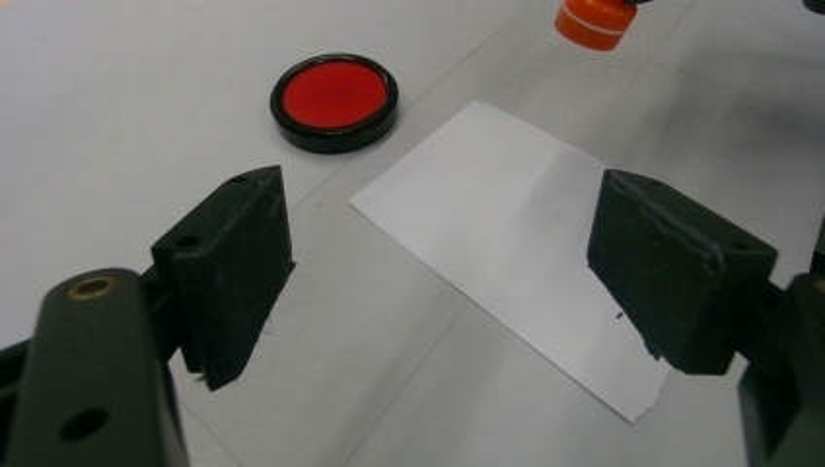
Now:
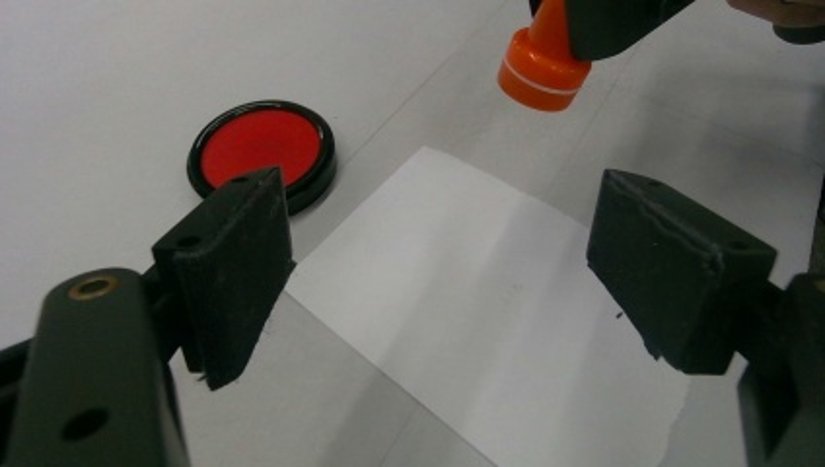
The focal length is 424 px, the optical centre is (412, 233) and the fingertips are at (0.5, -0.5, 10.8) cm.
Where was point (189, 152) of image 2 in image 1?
[272, 92]
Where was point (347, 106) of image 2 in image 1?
[409, 63]
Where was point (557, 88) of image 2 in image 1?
[607, 28]
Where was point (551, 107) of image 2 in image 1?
[600, 46]
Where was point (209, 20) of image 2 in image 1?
out of view
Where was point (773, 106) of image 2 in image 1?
[800, 82]
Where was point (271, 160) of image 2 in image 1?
[341, 106]
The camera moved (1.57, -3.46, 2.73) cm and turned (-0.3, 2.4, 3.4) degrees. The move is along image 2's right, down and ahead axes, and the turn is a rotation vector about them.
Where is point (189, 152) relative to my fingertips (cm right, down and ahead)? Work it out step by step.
Match in image 1: (272, 92)
Lens distortion: small
Without the rotation = (272, 92) rotated by (0.3, -2.4, -3.4) degrees = (243, 97)
Shift in y = 97 - 152 = -55 px
Pixels from centre = 97 - 233 = -136 px
Depth = (focal length × move down - pixels from centre × move ahead) / shift = (424 × (-3.46) - (-136) × 2.73) / (-55) = (-1467.04 - (-371.28)) / (-55) = -1095.76 / (-55) = 19.9 cm
Right of the camera = (x - centre x) × depth / focal length = (189 - 412) × 19.9 / 424 = -10.5 cm
Down from the camera = (y - centre y) × depth / focal length = (152 - 233) × 19.9 / 424 = -3.8 cm
From the fingertips = (right, down, depth) - fingertips = (-10.5, -3.8, 19.9) - (0.5, -0.5, 10.8) = (-11.0, -3.3, 9.1) cm
Would the fingertips close on that exact spot? no
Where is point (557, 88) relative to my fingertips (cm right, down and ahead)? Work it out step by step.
Match in image 1: (607, 28)
Lens distortion: small
Without the rotation = (607, 28) rotated by (0.3, -2.4, -3.4) degrees = (574, 18)
Shift in y = 18 - 88 = -70 px
Pixels from centre = 18 - 233 = -215 px
Depth = (focal length × move down - pixels from centre × move ahead) / shift = (424 × (-3.46) - (-215) × 2.73) / (-70) = (-1467.04 - (-586.95)) / (-70) = -880.09 / (-70) = 12.6 cm
Right of the camera = (x - centre x) × depth / focal length = (557 - 412) × 12.6 / 424 = 4.3 cm
Down from the camera = (y - centre y) × depth / focal length = (88 - 233) × 12.6 / 424 = -4.3 cm
From the fingertips = (right, down, depth) - fingertips = (4.3, -4.3, 12.6) - (0.5, -0.5, 10.8) = (3.8, -3.8, 1.8) cm
Would the fingertips close on that exact spot? no
